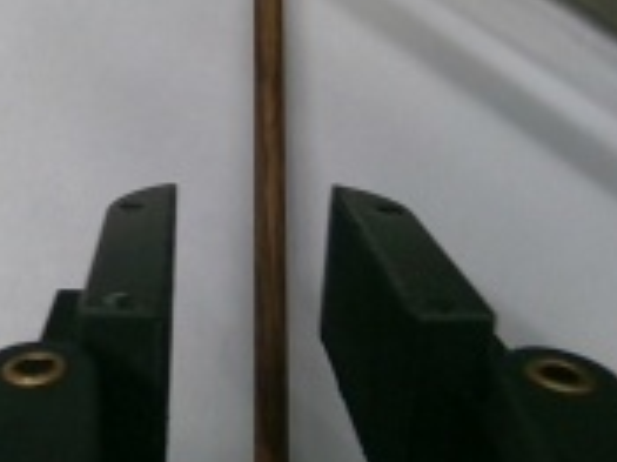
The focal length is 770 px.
<question>the depth at pixel <12, 446> in centimeters? A rough figure will do.</question>
<answer>6 cm.</answer>
<question>Say the depth of pixel <1, 107>. [centimeters] A rough figure will do.</question>
<answer>15 cm.</answer>
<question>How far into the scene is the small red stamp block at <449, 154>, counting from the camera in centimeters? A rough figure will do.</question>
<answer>Small red stamp block not found.</answer>
<question>Find a dark wooden chopstick. Give the pixel, then the depth in centimeters.</question>
<answer><266, 33>, 16 cm</answer>
